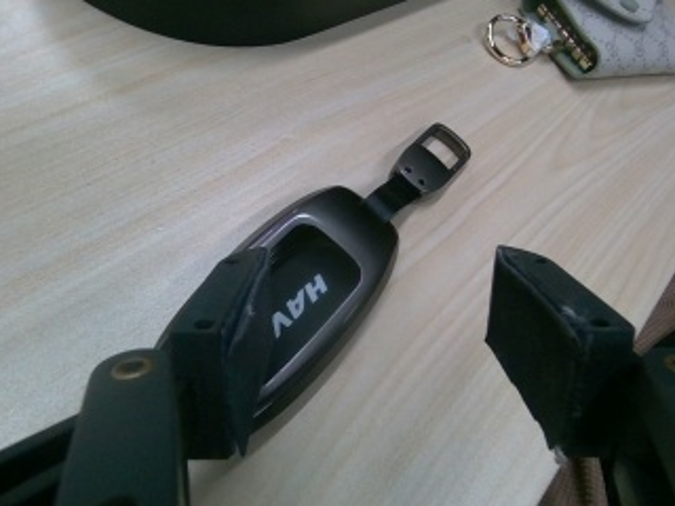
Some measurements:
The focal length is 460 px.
**Question:** Given 350 mm, is the key fob @ [334, 262] nearer the camera than that?
**Answer:** Yes.

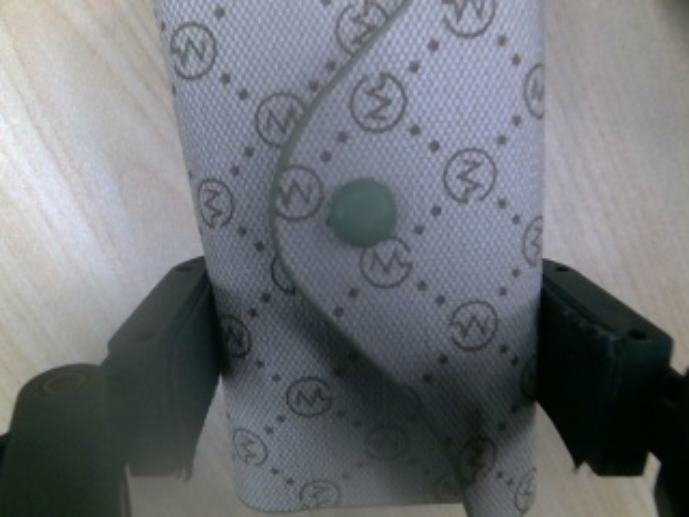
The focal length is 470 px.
**Question:** Given 40 mm, is the grey pouch @ [367, 194] nearer the camera than that?
**Answer:** No.

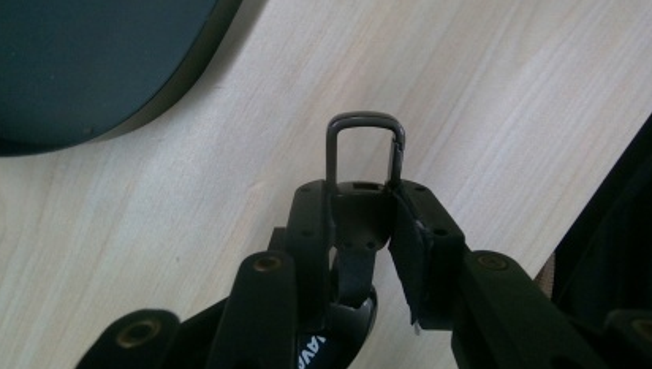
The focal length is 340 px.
**Question:** Given 68 mm, is the metal clasp @ [364, 148] nearer the camera than that?
**Answer:** No.

